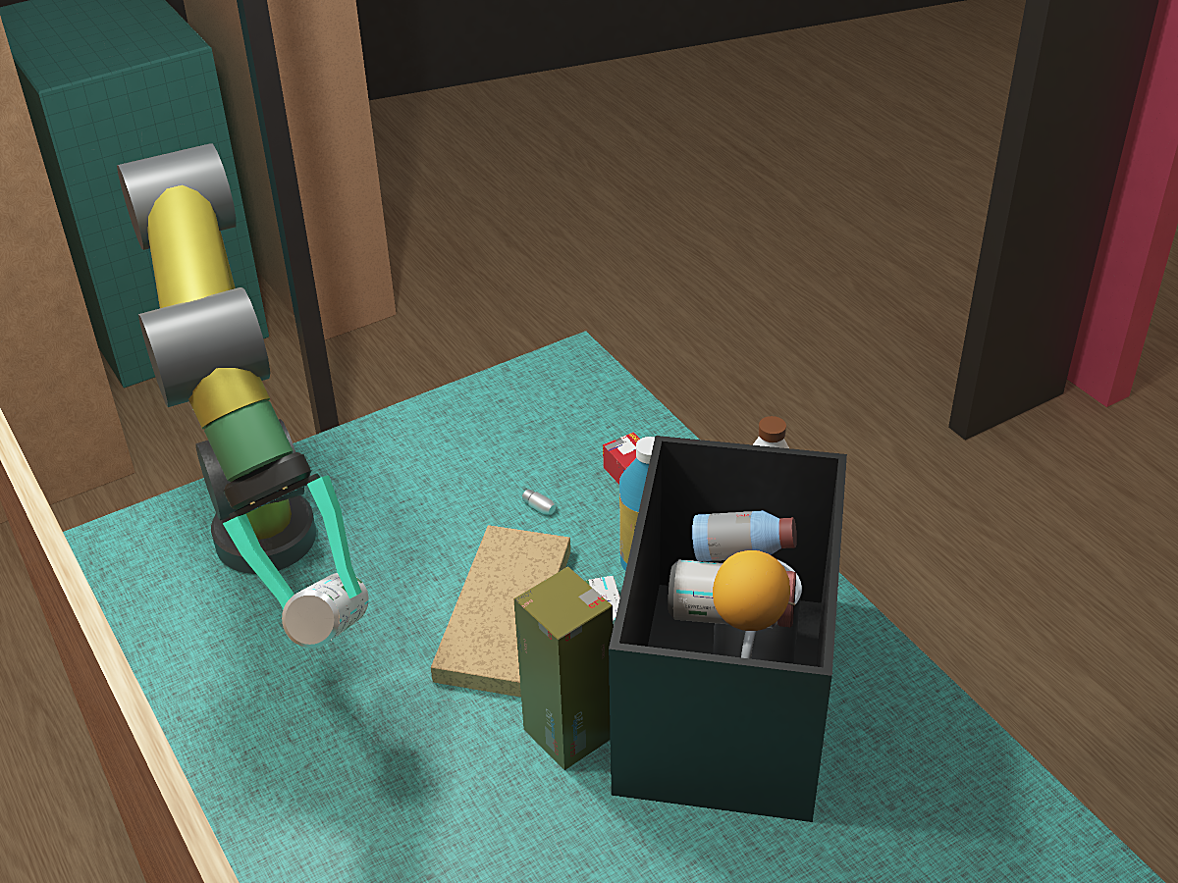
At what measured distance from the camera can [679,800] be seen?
1469mm

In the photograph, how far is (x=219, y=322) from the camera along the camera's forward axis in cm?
137.1

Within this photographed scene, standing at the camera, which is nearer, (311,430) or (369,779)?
(369,779)

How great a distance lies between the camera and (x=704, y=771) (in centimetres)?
143.3

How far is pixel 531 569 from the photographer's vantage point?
1.69m

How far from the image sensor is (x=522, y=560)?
1.70m

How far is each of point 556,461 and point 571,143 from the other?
2482 millimetres

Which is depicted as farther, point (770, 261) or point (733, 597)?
point (770, 261)

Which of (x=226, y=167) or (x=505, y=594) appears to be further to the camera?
(x=226, y=167)

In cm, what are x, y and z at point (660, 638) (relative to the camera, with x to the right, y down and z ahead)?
(7.8, 21.7, 163.6)

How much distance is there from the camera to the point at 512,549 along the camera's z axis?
171.3cm

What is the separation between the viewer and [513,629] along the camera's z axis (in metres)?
1.62

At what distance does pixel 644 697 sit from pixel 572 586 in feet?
0.42

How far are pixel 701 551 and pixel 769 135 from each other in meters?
2.92

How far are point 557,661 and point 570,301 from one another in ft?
7.47

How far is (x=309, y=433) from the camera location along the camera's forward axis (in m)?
3.26

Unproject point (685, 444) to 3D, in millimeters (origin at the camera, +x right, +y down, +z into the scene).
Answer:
(101, 4, 1554)
